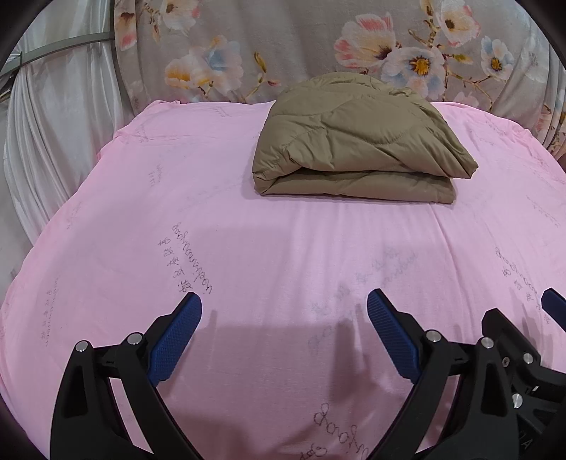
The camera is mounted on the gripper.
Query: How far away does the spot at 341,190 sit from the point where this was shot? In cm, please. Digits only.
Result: 21
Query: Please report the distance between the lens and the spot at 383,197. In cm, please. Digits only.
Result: 21
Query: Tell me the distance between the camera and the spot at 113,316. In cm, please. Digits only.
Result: 14
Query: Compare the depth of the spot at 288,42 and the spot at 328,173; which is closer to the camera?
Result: spot at 328,173
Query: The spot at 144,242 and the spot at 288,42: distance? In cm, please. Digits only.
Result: 59
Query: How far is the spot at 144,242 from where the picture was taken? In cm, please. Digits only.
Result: 21
